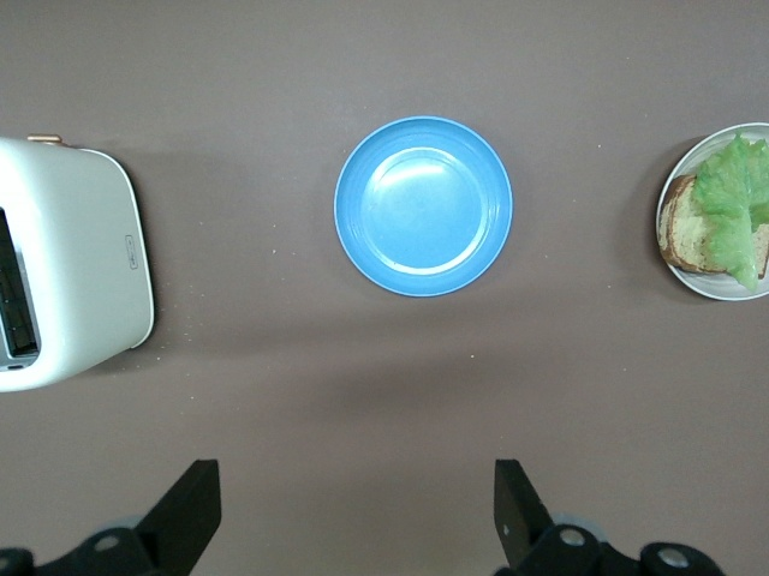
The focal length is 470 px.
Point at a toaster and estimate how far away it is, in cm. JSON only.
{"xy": [76, 287], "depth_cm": 41.4}
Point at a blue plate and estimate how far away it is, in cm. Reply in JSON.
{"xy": [423, 203], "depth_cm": 53.3}
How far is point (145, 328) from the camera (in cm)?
54.0
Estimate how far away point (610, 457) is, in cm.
59.6
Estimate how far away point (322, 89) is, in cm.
51.8
